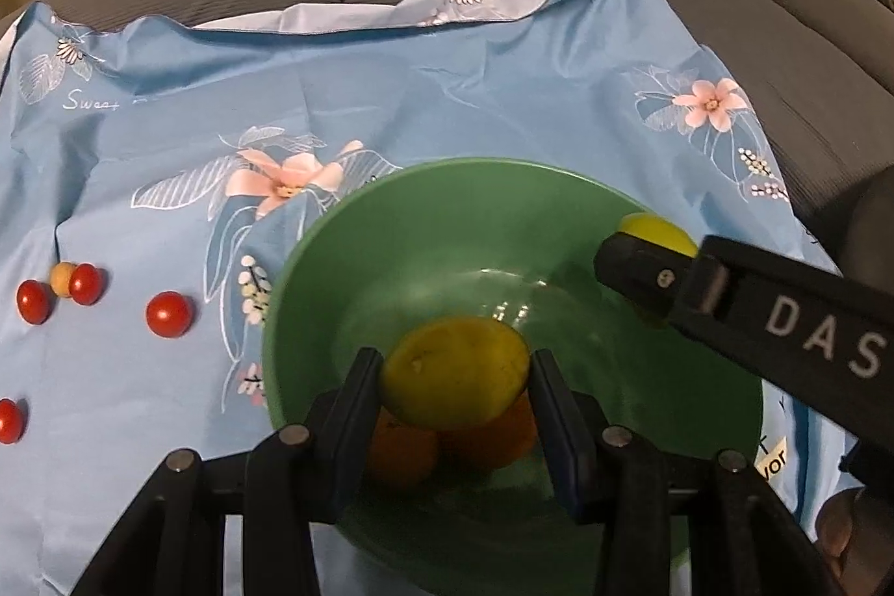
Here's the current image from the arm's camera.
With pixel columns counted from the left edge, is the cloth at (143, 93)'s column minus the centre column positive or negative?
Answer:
negative
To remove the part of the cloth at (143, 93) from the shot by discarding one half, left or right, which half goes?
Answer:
left
